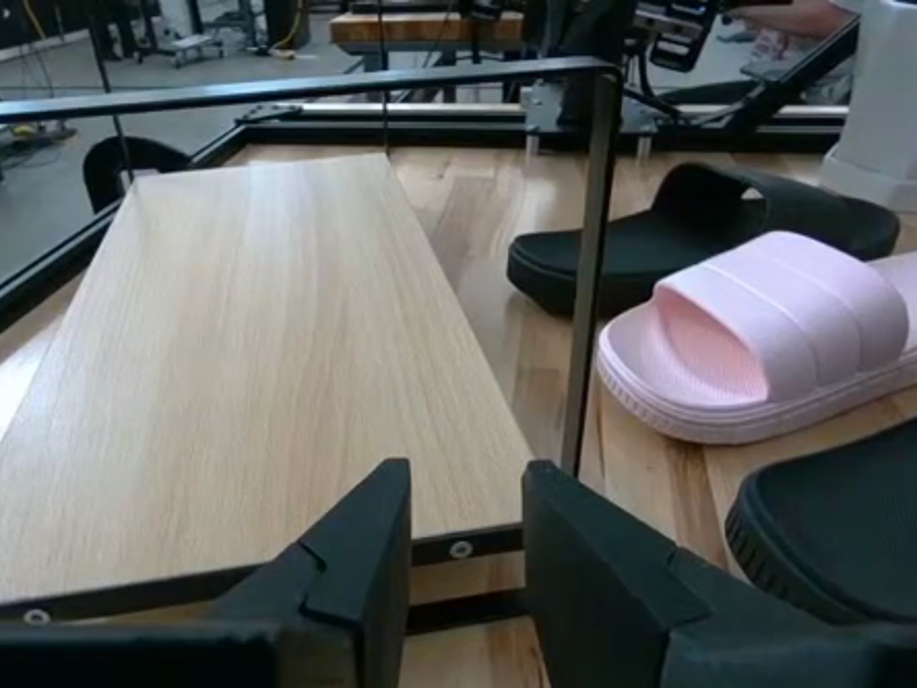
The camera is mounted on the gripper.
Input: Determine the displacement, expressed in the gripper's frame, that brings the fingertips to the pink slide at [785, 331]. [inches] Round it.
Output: 6 inches right, 1 inch down, 7 inches forward
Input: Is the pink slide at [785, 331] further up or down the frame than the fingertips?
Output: up
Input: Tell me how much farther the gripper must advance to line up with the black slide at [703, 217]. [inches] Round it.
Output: roughly 14 inches
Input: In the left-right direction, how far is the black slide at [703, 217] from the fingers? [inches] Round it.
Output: 7 inches right
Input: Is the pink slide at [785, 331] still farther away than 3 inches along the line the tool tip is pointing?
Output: yes
